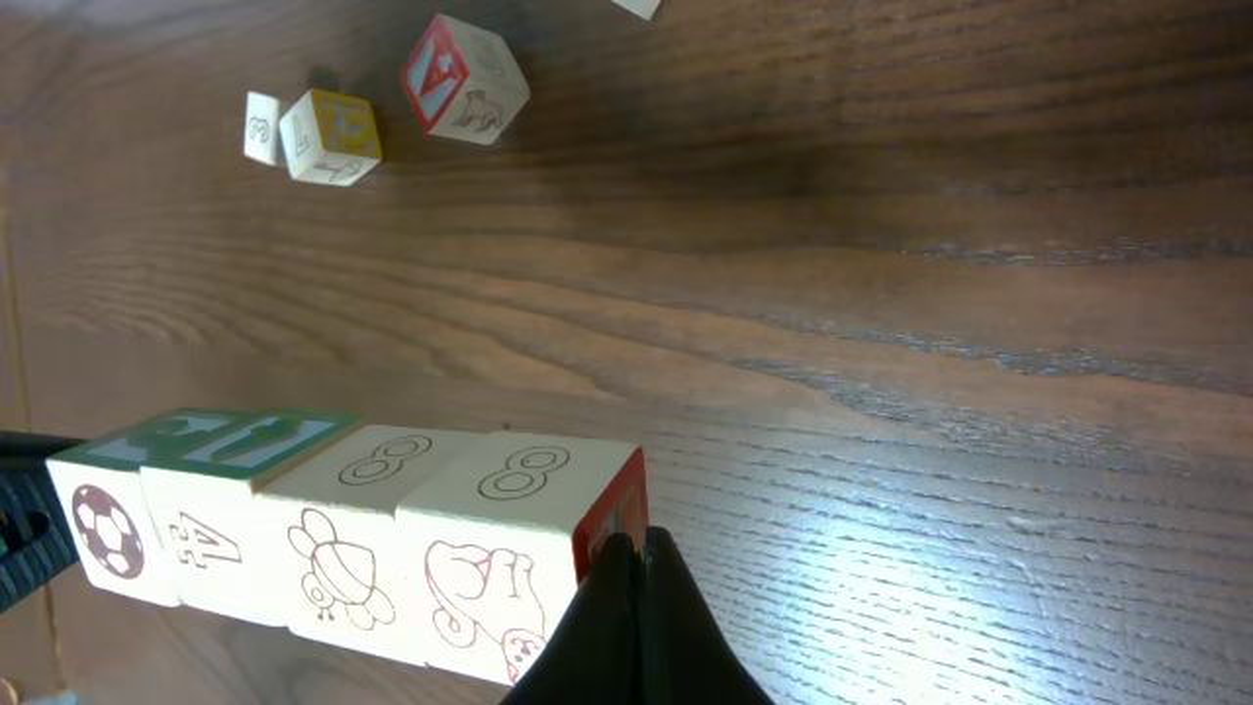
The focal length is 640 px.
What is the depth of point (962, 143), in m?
0.156
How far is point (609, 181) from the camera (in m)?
0.219
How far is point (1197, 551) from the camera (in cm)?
13.7
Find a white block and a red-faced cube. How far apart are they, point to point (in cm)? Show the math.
White block: at (327, 506), depth ≈ 10.4 cm
Red-faced cube: at (463, 79), depth ≈ 21.4 cm
Offset across the image ≈ 11.7 cm
Depth offset = 21.4 − 10.4 = 11.0 cm
Total distance = √(offset across the image² + depth offset²) = √(11.7² + 11.0²) = 16.1 cm
